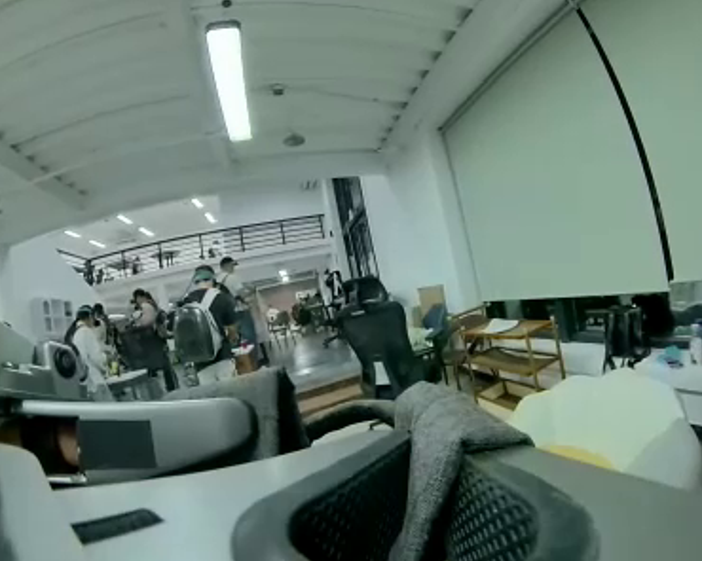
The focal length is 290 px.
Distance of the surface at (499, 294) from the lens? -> The surface at (499, 294) sits about 2.222 meters away.
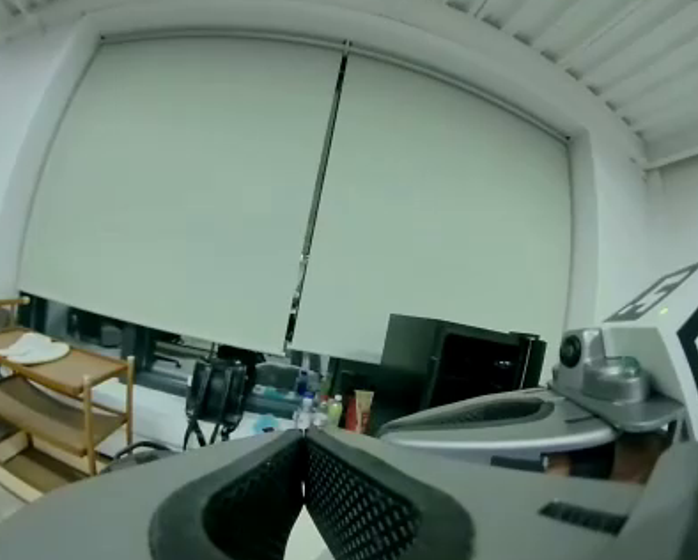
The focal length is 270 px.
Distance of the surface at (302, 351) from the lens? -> The surface at (302, 351) sits about 1.222 meters away.
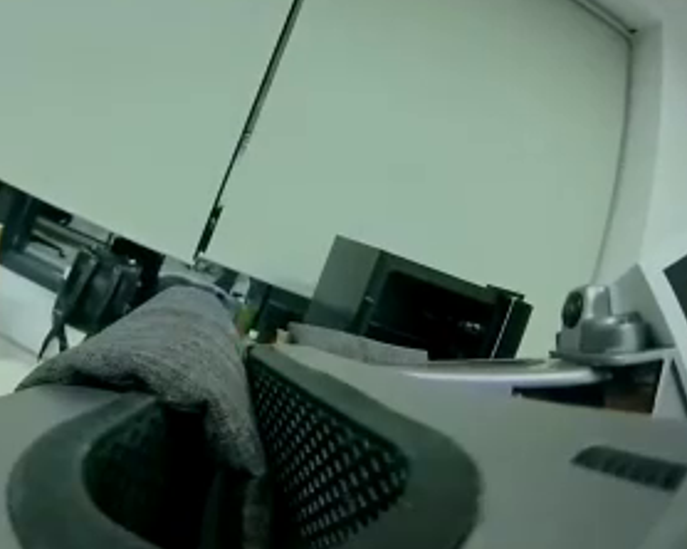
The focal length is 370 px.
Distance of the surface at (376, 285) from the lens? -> The surface at (376, 285) sits about 0.822 meters away.
